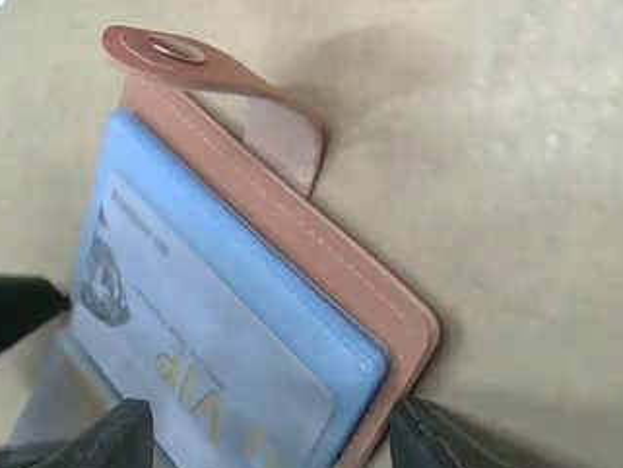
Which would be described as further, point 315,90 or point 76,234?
point 76,234

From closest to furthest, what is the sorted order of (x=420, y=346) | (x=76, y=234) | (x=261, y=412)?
(x=420, y=346), (x=261, y=412), (x=76, y=234)

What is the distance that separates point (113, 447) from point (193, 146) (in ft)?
0.270

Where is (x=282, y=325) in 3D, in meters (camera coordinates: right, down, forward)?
(-0.006, 0.019, 0.155)

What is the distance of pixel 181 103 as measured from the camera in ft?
0.584

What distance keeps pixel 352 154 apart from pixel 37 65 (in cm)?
12.0

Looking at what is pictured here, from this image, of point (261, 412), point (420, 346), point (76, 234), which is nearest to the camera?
point (420, 346)

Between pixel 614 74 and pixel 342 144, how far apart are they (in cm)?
5.3

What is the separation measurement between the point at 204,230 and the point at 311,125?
33mm

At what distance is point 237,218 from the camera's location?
0.164m

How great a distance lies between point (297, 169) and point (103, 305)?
2.90 inches

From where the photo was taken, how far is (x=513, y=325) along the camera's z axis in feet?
0.431

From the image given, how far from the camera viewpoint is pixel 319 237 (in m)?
0.156

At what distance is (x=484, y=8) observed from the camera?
129 millimetres

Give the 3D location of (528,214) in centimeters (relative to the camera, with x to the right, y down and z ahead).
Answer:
(3.5, -0.3, 12.8)

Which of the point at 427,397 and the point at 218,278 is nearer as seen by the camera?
the point at 427,397

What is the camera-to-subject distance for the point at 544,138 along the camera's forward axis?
12.5 cm

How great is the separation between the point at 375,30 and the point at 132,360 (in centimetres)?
10.3

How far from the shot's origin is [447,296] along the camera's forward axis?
140 millimetres

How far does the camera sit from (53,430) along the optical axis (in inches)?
9.16

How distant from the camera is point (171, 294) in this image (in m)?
0.179

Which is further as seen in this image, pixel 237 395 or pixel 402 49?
pixel 237 395

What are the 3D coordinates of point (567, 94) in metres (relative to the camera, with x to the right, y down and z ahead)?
(0.039, -0.021, 0.122)
